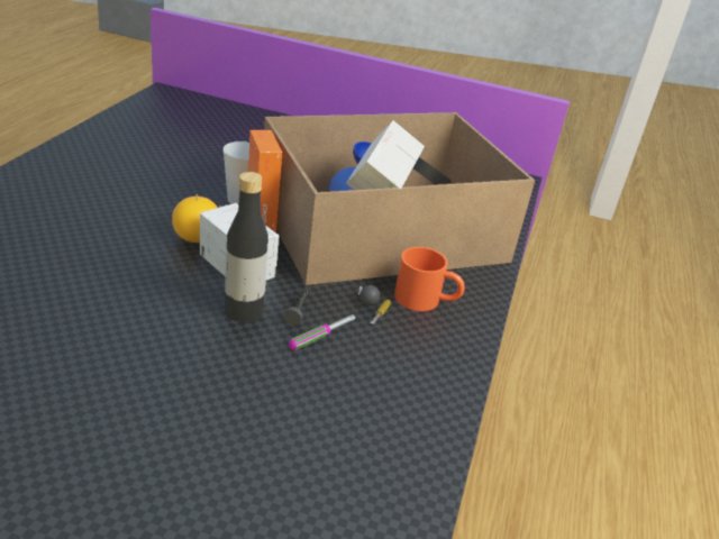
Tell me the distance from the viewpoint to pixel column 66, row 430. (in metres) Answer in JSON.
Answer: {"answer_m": 0.896}
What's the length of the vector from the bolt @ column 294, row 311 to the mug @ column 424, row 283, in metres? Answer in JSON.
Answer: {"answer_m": 0.213}
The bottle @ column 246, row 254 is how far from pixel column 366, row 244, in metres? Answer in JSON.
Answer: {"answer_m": 0.242}
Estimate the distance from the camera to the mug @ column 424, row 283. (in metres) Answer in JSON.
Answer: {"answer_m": 1.167}
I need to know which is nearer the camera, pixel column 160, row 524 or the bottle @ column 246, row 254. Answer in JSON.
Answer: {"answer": "pixel column 160, row 524"}
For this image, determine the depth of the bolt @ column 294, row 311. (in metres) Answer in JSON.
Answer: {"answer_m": 1.108}
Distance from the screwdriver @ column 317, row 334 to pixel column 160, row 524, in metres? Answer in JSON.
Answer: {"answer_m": 0.375}
